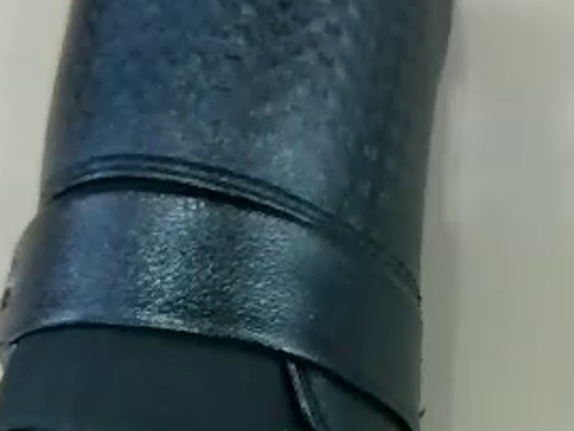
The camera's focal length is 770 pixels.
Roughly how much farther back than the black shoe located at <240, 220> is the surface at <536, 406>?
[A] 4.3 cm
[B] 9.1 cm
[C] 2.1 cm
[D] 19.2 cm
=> B
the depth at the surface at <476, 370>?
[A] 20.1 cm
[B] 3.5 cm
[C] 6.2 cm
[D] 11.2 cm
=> A
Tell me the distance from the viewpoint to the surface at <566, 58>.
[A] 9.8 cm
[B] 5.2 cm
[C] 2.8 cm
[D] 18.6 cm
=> D
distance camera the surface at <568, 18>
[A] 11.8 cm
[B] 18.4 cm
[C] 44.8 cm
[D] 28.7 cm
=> B
